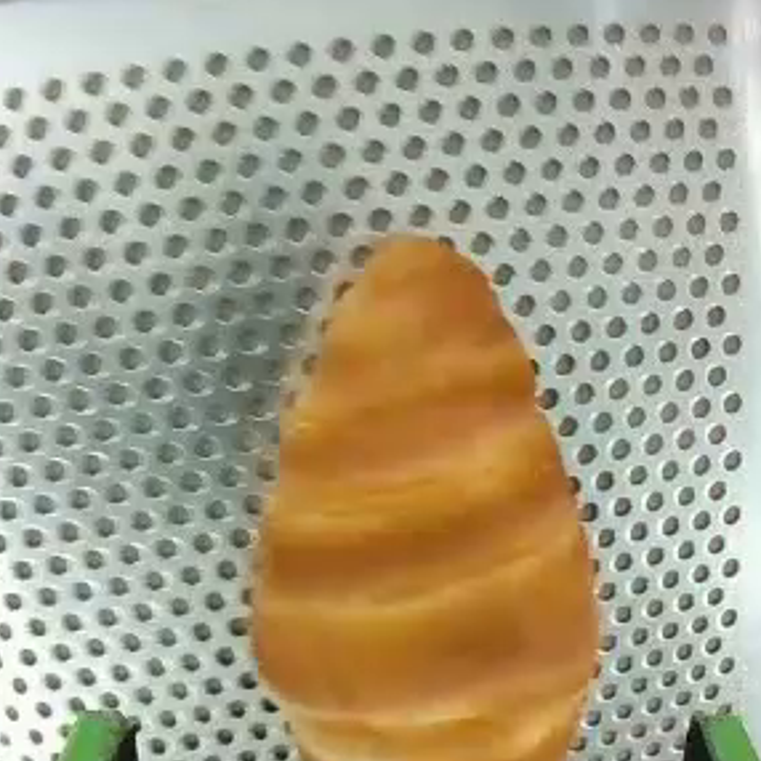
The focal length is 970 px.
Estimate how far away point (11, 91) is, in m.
0.171
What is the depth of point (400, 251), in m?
0.174
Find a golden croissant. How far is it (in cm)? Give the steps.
Pixel: (429, 576)
Opposite edges: (256, 562), (594, 562)
Size in the image = 594 - 256 = 338 px
Real size ≈ 6.4 cm
Distance from the camera = focal length × real size / size in the image = 970 × 6.4 / 338 = 18.4 cm
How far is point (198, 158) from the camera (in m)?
0.181
